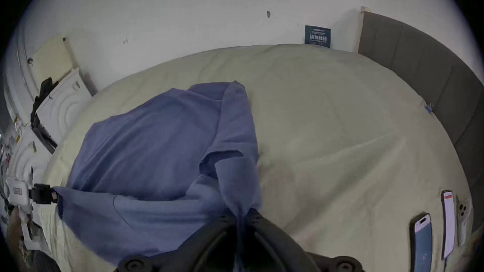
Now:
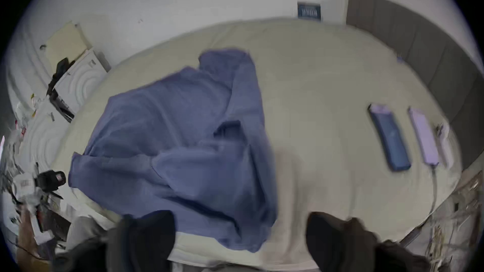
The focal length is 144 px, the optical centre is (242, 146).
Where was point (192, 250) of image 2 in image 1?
out of view
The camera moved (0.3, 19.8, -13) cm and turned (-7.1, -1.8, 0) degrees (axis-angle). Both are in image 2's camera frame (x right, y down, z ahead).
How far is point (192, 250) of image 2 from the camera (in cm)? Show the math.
In image 1: out of view, so can't triangulate
Depth ≈ 17.9 cm
